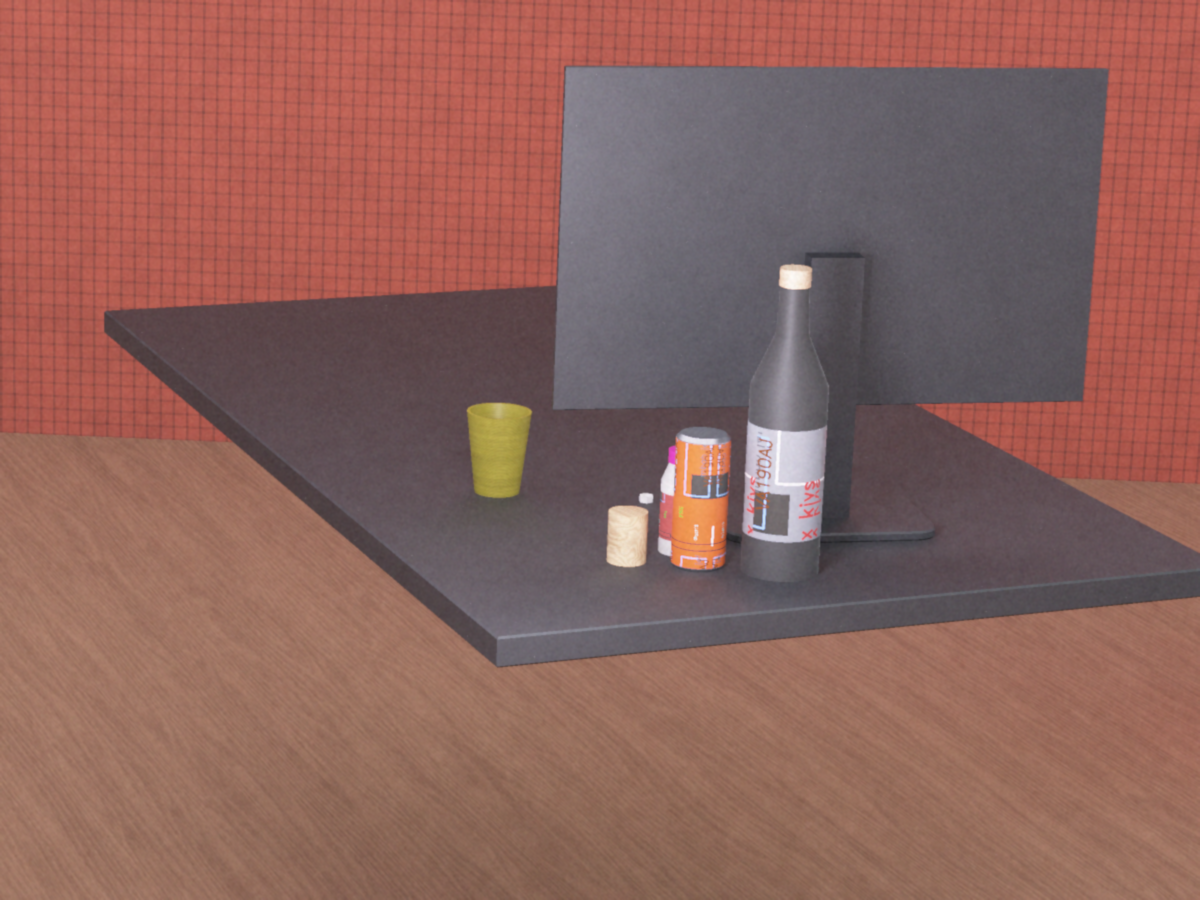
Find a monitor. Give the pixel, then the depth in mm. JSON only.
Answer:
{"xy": [848, 192], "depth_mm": 3500}

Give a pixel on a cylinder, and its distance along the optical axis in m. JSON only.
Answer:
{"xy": [627, 536], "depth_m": 3.399}

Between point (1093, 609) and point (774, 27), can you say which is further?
point (774, 27)

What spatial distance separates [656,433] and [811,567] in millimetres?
536

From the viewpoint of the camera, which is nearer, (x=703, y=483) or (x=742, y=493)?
(x=703, y=483)

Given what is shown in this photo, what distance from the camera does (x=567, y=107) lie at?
341.5 cm

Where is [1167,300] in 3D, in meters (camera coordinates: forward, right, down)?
(6.346, 1.027, -0.271)

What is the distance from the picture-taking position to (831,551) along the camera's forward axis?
3483mm

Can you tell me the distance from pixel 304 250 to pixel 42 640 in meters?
1.255

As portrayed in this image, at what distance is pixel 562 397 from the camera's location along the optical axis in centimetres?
349.4

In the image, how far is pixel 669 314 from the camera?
137.57 inches

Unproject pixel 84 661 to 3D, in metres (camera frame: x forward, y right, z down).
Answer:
(5.236, -0.770, 0.316)

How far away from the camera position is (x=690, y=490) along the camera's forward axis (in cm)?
337.4

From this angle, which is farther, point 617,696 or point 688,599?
point 617,696

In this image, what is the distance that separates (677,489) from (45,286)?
10.491 ft

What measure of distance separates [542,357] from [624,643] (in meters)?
1.015

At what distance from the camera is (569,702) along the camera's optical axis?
514.6cm

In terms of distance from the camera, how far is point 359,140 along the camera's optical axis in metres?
6.294

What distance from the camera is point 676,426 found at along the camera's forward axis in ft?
12.867
